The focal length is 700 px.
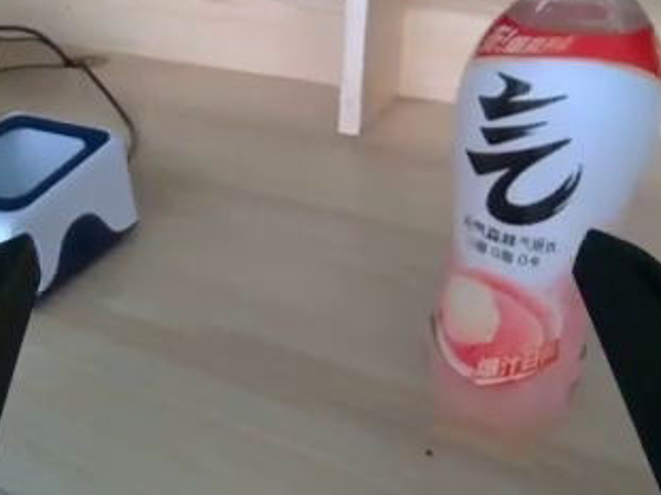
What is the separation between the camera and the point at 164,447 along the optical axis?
29.6 cm

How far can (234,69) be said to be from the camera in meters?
0.700

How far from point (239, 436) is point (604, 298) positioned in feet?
0.719

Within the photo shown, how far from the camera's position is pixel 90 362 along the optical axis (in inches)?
13.33

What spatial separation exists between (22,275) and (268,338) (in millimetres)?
255

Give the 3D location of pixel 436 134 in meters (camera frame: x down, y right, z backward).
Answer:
(-0.089, 0.083, -0.572)

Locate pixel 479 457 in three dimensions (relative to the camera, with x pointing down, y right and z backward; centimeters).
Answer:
(8.9, 6.2, -29.6)

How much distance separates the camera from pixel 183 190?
491 mm

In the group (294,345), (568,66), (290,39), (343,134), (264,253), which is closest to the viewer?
(568,66)

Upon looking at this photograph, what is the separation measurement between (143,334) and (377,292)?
131 millimetres

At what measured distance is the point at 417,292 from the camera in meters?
0.395

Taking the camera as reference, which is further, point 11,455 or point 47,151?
point 47,151

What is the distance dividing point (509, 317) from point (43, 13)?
28.39 inches

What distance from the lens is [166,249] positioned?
16.78 inches

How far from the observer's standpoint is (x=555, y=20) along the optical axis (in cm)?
20.7

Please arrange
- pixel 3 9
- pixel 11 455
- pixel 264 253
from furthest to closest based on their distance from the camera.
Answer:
pixel 3 9 > pixel 264 253 > pixel 11 455

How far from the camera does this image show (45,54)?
2.486 ft

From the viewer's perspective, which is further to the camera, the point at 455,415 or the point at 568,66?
the point at 455,415

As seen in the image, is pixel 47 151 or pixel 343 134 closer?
pixel 47 151

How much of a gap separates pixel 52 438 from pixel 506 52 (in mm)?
241

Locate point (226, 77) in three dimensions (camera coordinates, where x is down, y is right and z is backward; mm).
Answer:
(-166, -102, -684)

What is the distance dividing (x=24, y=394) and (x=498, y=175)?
0.239 metres

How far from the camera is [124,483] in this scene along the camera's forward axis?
27.9cm
